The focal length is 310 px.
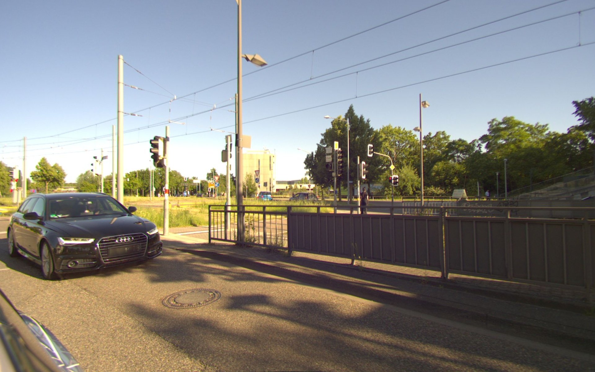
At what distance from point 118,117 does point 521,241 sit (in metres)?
18.8

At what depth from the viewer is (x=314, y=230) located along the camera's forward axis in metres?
11.1

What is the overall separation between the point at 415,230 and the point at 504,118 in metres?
68.8

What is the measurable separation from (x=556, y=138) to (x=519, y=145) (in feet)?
17.4

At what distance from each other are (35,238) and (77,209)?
7.27 feet

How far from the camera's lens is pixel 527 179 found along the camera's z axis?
5373 centimetres

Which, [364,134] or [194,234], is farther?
[364,134]

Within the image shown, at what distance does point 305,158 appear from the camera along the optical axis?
164 feet

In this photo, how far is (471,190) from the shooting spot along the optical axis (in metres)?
57.3

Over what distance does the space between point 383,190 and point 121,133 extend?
56478mm

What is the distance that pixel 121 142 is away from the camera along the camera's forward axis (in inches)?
677

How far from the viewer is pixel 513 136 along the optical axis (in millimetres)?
57918

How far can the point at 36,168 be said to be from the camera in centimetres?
7574

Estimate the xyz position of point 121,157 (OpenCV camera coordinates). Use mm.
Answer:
(-9534, -1466, 17191)

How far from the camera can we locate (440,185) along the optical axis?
6356 centimetres

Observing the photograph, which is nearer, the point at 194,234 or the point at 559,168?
the point at 194,234

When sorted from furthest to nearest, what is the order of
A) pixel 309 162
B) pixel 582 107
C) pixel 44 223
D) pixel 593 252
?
pixel 309 162
pixel 582 107
pixel 44 223
pixel 593 252

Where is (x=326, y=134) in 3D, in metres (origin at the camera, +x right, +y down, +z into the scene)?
(5.31, -7.88, 49.26)

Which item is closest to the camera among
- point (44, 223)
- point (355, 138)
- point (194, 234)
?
point (44, 223)

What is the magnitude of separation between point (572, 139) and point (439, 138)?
79.0 feet

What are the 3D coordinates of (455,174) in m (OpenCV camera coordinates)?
(32.93, -1.94, 62.63)

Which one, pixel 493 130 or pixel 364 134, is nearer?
pixel 364 134

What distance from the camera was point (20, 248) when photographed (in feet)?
24.3
